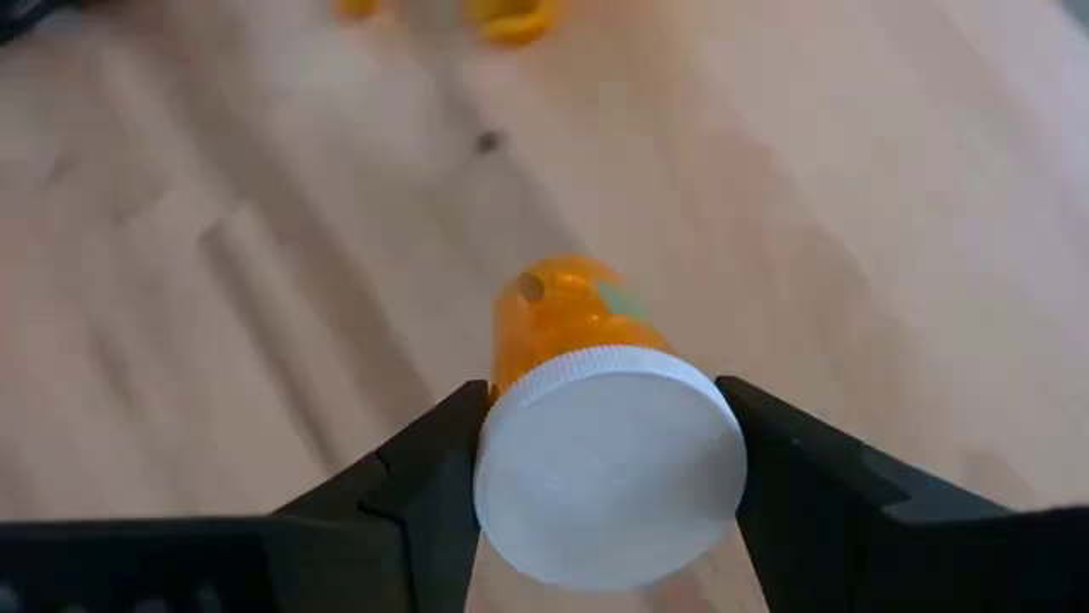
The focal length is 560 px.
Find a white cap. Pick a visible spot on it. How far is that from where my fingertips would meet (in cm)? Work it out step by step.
Where the fingertips would meet: pixel (611, 401), depth ~ 10.9 cm
White cap: pixel (610, 462), depth ~ 8.4 cm
Ahead = object depth - fingertip depth = 8.4 - 10.9 = -2.5 cm
Right of the fingertips ~ -0.3 cm
Down from the fingertips ~ 0.5 cm
Distance = sqrt(ahead**2 + right**2 + down**2) = sqrt((-2.5)**2 + (-0.3)**2 + 0.5**2) = 2.6 cm
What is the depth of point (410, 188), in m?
0.369
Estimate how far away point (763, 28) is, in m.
0.358
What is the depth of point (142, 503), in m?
0.363
